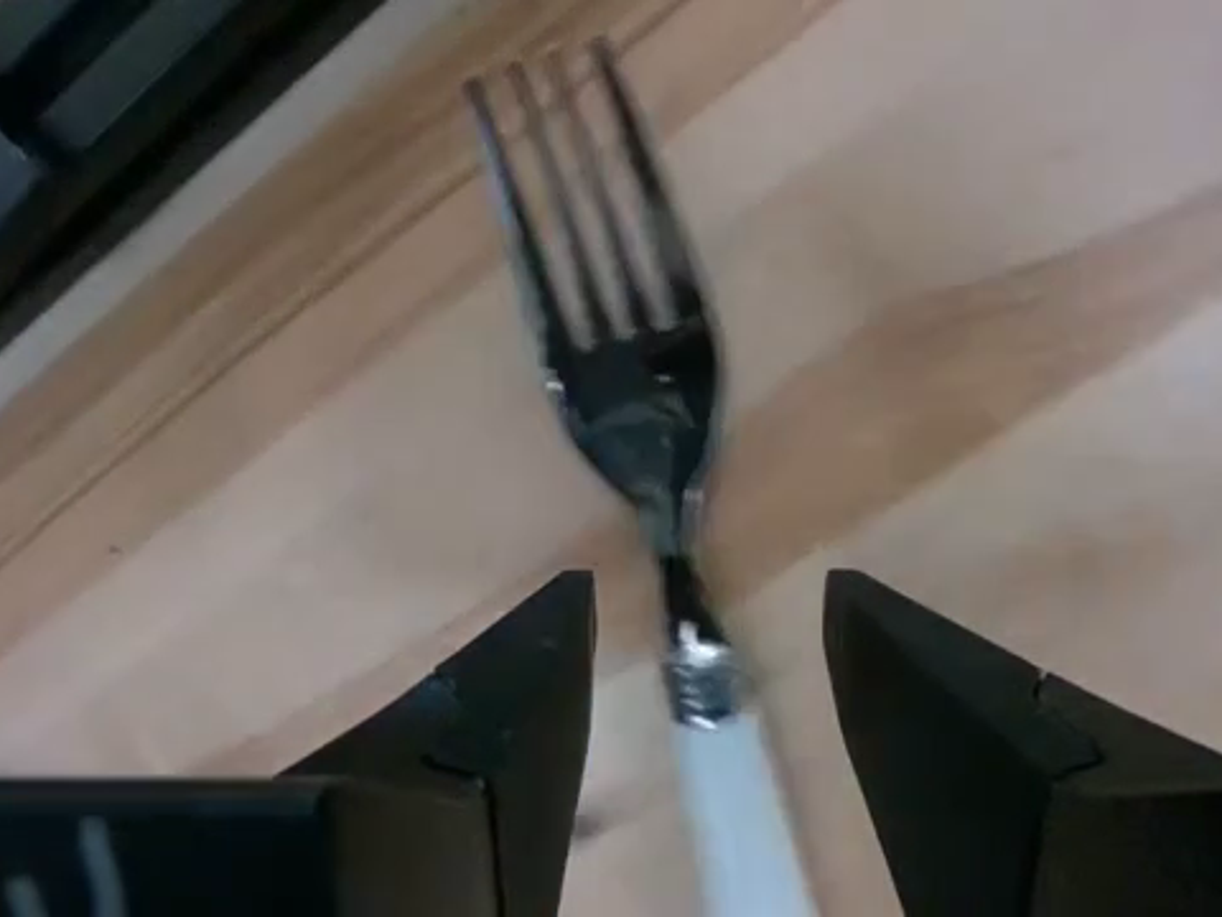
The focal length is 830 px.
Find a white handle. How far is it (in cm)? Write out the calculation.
Pixel: (721, 824)
Opposite edges: (693, 831), (783, 812)
Apparent span = √((783 - 693)² + (831 - 812)²) = 92 px
Real span ≈ 1.3 cm
Depth = focal length · real span / apparent span = 830 · 1.3 / 92 = 11.7 cm
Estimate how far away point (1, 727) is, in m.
0.132
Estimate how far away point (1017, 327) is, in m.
0.104
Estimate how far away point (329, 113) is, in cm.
10.9
